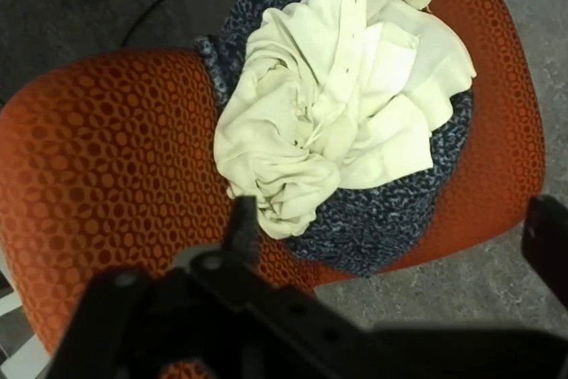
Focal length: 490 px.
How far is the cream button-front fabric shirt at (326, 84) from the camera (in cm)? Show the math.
Physical size: about 27.1 cm
Edges: (283, 8), (383, 183)
Size in pixels = sqrt((383 - 283)^2 + (183 - 8)^2) = 202 px
Depth = focal length * physical size / size in pixels = 490 * 27.1 / 202 = 65.7 cm
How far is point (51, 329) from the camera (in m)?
0.421
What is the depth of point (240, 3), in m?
0.680
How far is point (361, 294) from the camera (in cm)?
146.8
